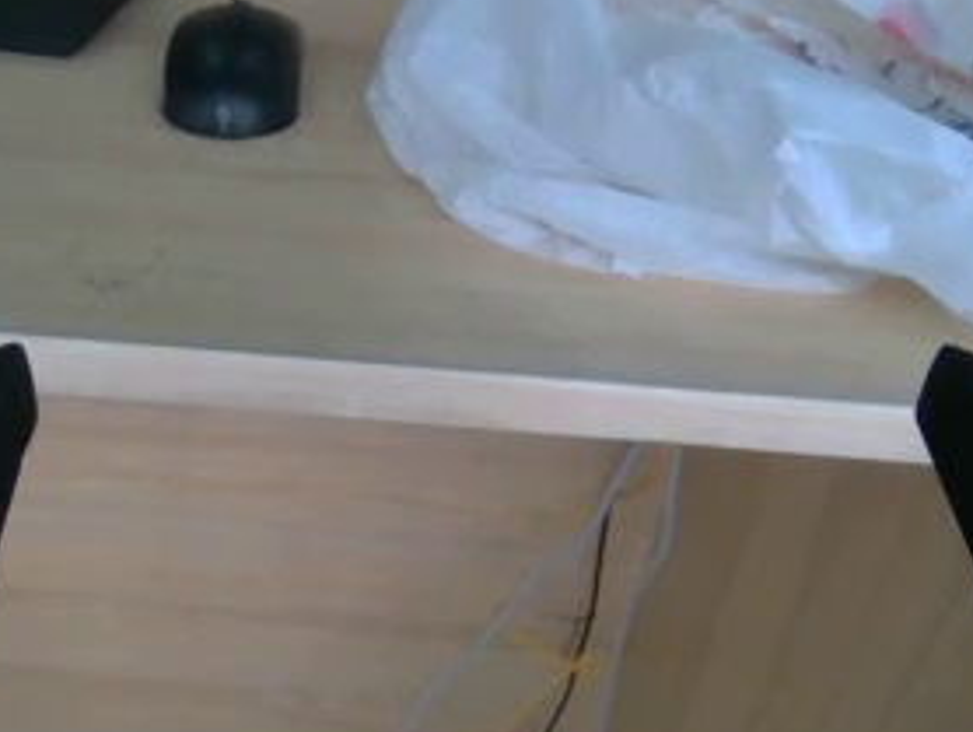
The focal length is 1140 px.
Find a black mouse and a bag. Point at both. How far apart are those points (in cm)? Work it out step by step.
Black mouse: pixel (236, 43), depth ≈ 41.7 cm
Bag: pixel (740, 78), depth ≈ 30.4 cm
Offset across the image ≈ 15.8 cm
Depth offset = 41.7 − 30.4 = 11.3 cm
Distance = √(offset across the image² + depth offset²) = √(15.8² + 11.3²) = 19.4 cm
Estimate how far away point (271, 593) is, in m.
0.99
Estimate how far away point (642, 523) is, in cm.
91.2
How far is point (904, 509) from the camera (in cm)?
52.8
